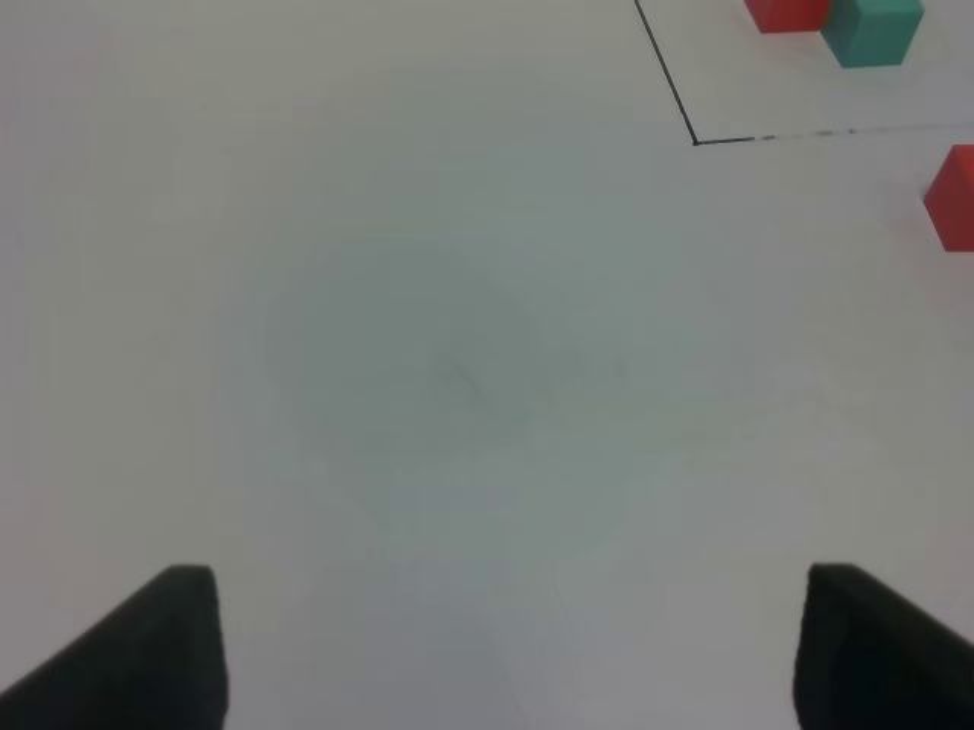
(1) In this image, is the red block seen at <948, 198> less than 7.8 in from the tips of the fingers?
Solution: No
